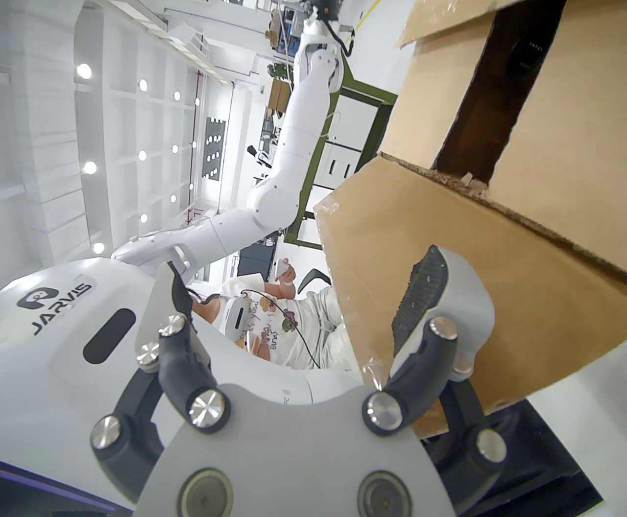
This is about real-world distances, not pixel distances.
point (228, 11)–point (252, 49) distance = 2.7ft
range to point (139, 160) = 17.4ft
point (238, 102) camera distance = 20.3ft
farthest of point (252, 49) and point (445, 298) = point (252, 49)
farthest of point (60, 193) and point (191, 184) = point (191, 184)
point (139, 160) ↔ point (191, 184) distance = 6.2ft
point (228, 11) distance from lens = 15.0ft
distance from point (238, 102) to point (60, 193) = 14.8ft
